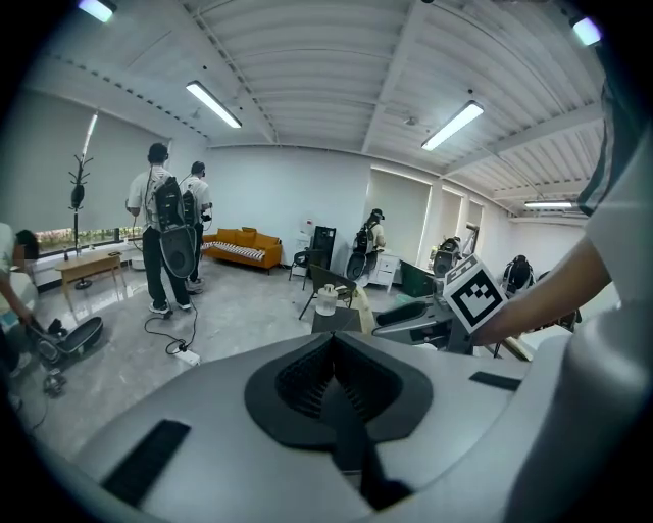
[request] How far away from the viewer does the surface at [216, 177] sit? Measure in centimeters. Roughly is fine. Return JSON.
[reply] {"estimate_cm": 289}
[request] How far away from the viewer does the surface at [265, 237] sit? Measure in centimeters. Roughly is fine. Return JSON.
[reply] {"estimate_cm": 306}
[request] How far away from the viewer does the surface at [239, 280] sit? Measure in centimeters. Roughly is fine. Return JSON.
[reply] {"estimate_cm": 227}
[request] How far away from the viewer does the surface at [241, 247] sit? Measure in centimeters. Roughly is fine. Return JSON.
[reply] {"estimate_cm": 285}
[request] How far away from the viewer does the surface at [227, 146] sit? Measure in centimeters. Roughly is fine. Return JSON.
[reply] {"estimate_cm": 277}
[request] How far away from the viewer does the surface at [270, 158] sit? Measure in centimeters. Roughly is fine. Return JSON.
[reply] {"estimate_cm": 289}
